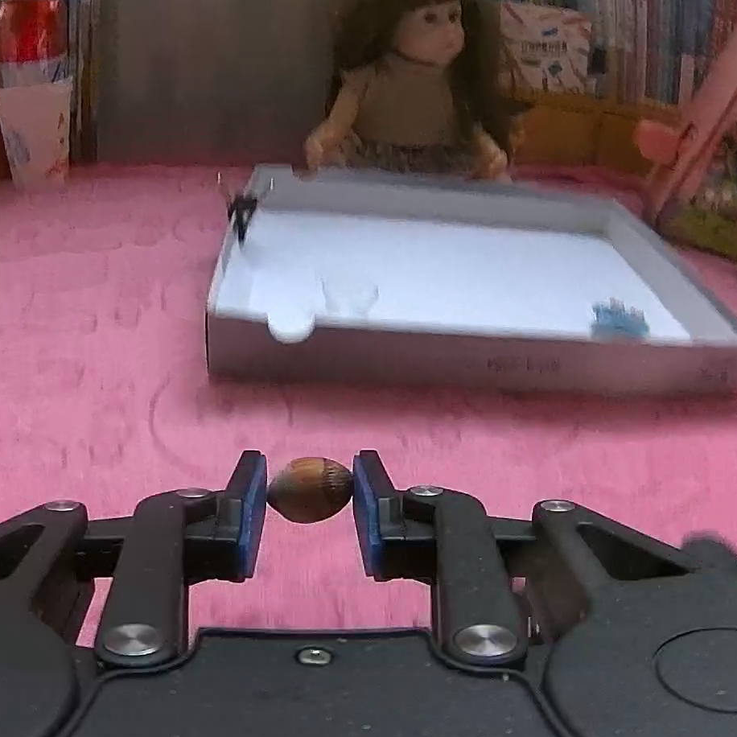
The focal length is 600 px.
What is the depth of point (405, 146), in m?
0.532
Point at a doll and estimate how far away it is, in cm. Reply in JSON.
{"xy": [417, 47], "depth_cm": 47.8}
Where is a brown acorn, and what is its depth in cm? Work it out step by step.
Position in the image: (314, 487)
Endpoints: (285, 516), (338, 463)
Apparent size = √((338 - 285)² + (516 - 463)²) = 75 px
Real size ≈ 1.8 cm
Distance = focal length × real size / apparent size = 600 × 1.8 / 75 = 14.4 cm
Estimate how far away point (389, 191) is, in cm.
46.1
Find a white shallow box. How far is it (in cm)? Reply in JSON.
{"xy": [358, 276], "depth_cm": 37.4}
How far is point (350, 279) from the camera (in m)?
0.370
